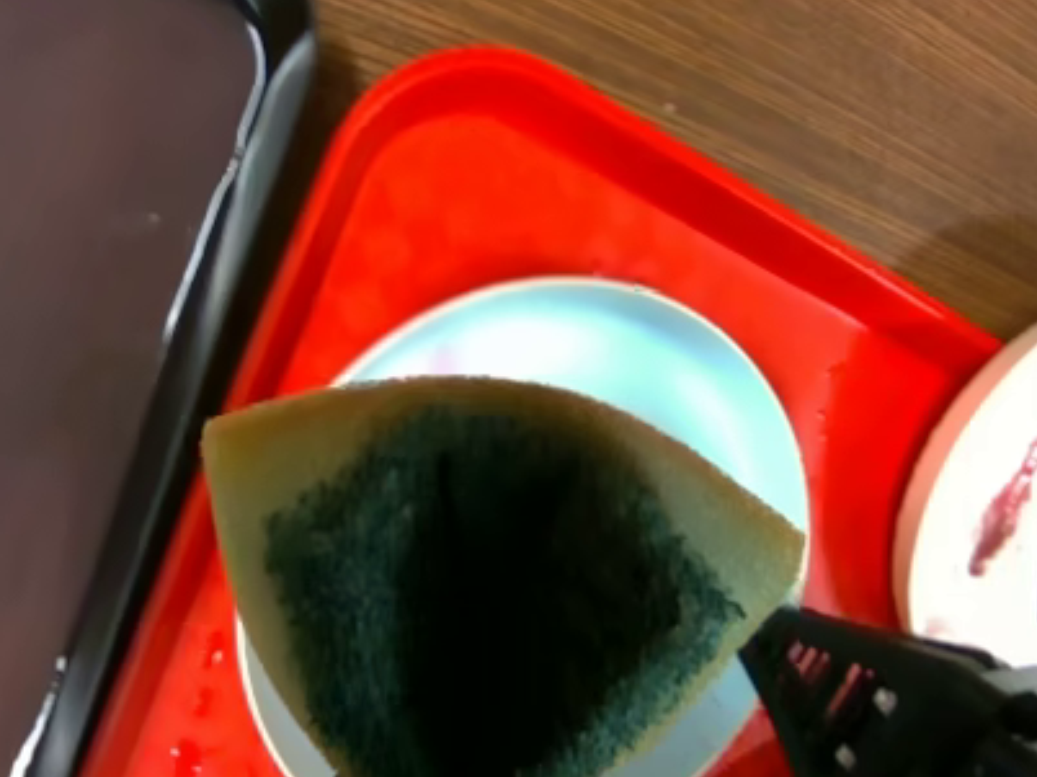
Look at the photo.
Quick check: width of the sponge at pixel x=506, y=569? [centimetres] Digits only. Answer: 4.5
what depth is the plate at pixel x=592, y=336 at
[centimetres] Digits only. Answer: 25.4
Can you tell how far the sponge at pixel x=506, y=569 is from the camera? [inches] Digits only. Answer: 2.9
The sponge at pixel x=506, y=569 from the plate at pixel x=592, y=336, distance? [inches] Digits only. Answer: 7.4
